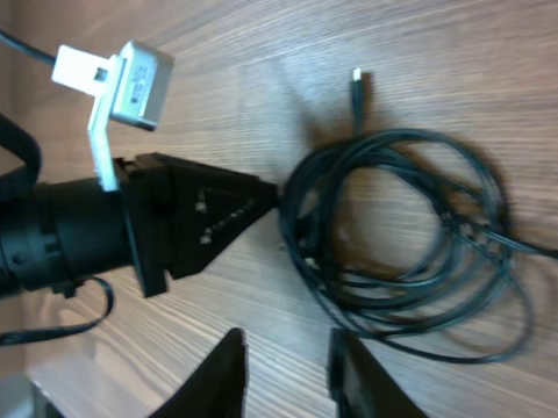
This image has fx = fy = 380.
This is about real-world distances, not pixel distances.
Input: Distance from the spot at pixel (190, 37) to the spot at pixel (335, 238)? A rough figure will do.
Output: Best guess: 0.24 m.
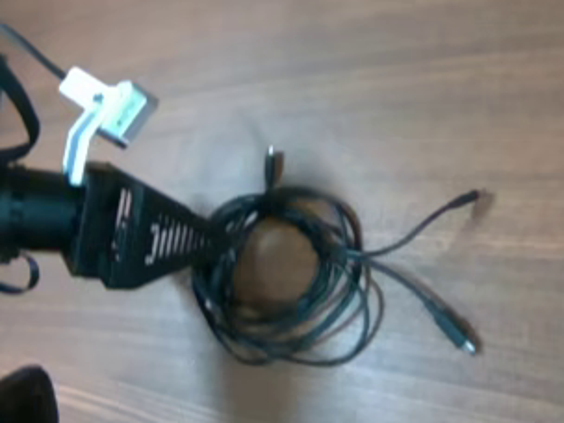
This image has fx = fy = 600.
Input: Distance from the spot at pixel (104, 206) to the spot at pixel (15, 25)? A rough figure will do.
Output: Best guess: 0.57 m.
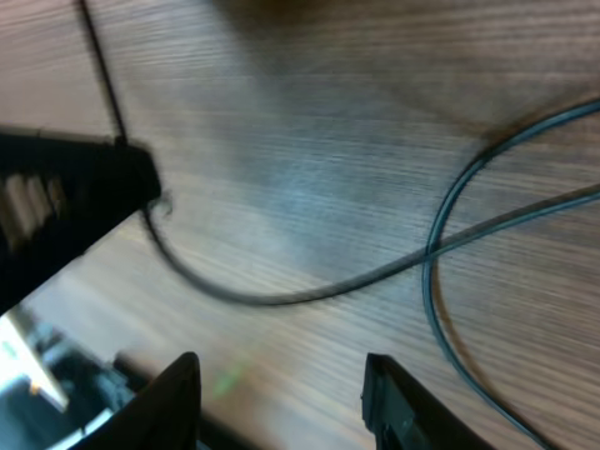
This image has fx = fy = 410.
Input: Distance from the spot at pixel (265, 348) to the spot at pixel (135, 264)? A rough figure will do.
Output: Best guess: 0.12 m.
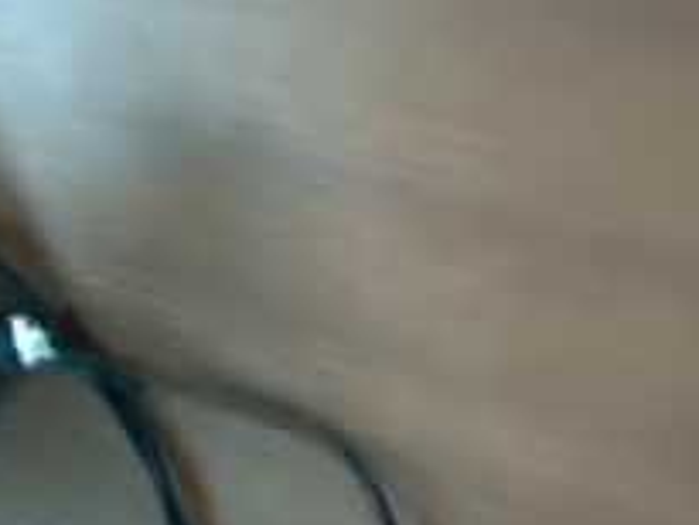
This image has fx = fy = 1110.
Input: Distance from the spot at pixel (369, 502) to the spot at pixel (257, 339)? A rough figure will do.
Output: Best guess: 0.05 m.
